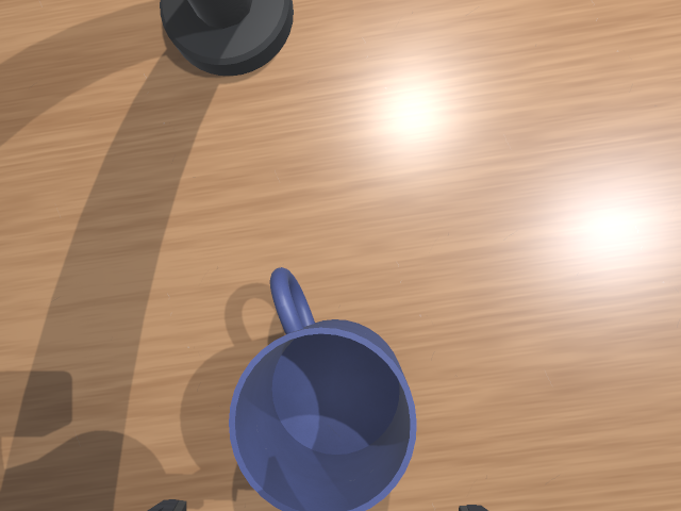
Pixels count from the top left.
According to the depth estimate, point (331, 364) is 0.33 metres from the camera.
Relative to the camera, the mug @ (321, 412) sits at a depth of 0.33 metres.
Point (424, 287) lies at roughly 0.33 metres from the camera.
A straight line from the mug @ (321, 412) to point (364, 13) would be 0.27 metres long.
